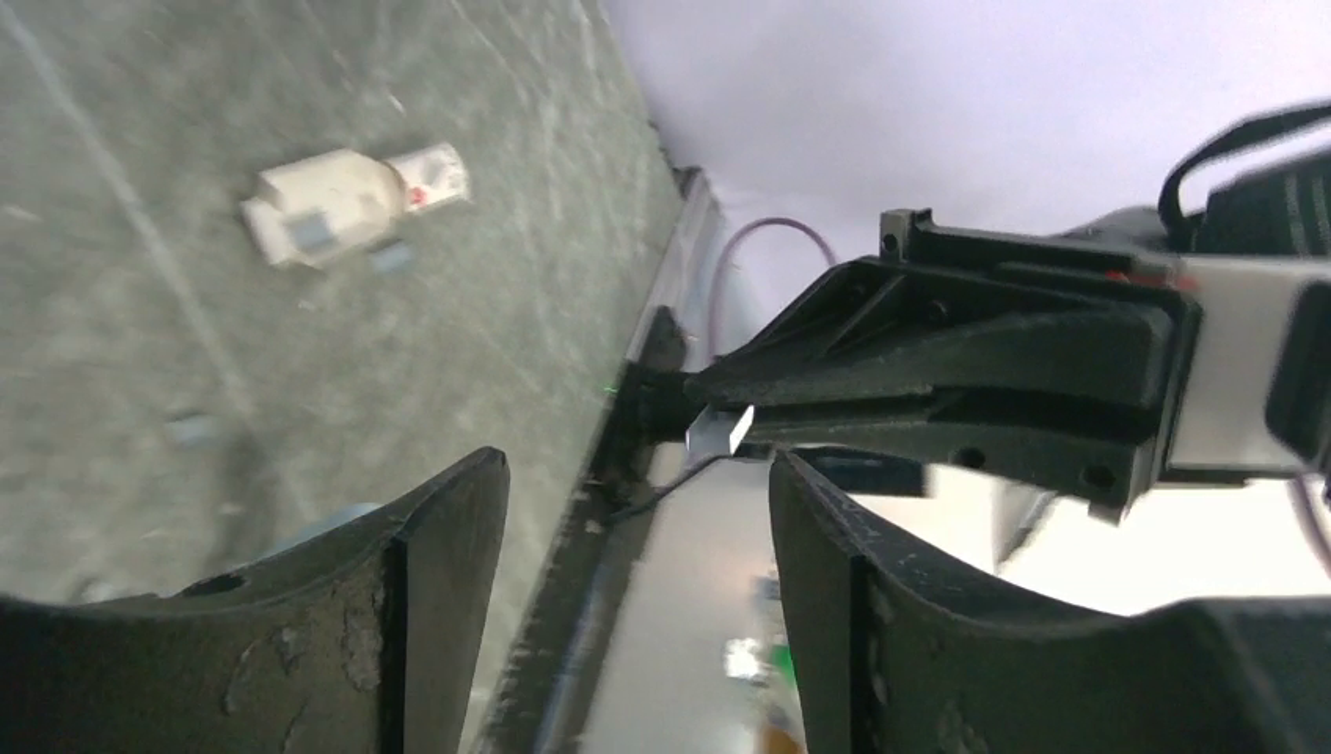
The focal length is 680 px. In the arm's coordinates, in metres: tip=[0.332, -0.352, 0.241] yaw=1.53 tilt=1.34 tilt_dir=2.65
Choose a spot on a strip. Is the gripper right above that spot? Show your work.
Strip: at (718, 432)
Where the gripper would land: (132, 472)
Offset right in the image ≈ 0.049 m
Offset up in the image ≈ 0.011 m
Image right, in the arm's axes = (cos(yaw), sin(yaw)) = (cos(1.53), sin(1.53)) = (0.041, 0.999)
Image up, in the arm's axes = (-sin(yaw), cos(yaw)) = (-0.999, 0.041)
Move = offset right * image right + offset up * image up = 0.049 * (0.041, 0.999) + 0.011 * (-0.999, 0.041) = (-0.009, 0.049) m
Target = tip + move = (0.332, -0.352) + (-0.009, 0.049) = (0.323, -0.303) m
Length of the move = sqrt((-0.009)^2 + 0.049^2) = 0.050 m
Lined up (within 0.02 m)? 0.050 >= 0.02, so no
